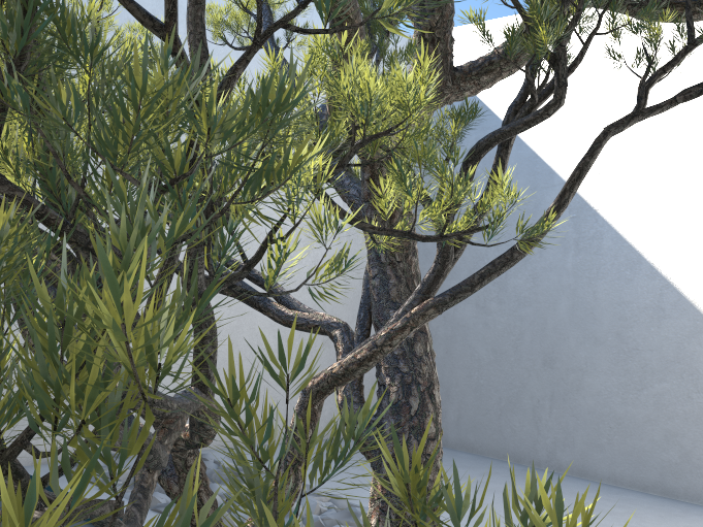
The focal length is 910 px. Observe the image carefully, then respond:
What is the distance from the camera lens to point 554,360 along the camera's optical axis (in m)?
5.41

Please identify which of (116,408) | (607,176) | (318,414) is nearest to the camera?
(116,408)

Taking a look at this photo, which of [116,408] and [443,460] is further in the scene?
[443,460]

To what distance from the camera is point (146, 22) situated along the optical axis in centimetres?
53

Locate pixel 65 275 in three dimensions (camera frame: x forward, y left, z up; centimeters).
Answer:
(26, 8, 0)

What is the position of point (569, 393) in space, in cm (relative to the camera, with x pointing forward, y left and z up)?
(532, -126, -75)

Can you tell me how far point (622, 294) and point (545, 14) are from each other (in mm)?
4042

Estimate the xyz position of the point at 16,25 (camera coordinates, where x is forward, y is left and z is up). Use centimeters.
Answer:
(44, 16, 12)

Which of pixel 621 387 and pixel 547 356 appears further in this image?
pixel 547 356

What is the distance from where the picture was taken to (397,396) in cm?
199

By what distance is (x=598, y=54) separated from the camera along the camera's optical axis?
5.35 meters

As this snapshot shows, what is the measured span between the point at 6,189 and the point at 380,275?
1.62 m

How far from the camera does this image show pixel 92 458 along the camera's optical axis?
0.23 meters

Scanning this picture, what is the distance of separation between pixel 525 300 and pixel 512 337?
0.24 metres

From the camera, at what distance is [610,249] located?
205 inches

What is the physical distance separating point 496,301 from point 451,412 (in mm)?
788

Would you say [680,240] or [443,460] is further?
[443,460]

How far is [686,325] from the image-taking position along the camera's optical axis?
487 centimetres

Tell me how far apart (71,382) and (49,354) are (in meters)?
0.02

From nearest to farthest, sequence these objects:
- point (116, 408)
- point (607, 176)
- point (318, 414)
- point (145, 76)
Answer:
point (116, 408) < point (145, 76) < point (318, 414) < point (607, 176)

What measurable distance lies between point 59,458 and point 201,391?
3.65 m

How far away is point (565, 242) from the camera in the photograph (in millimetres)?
5416

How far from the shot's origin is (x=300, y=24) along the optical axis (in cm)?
564
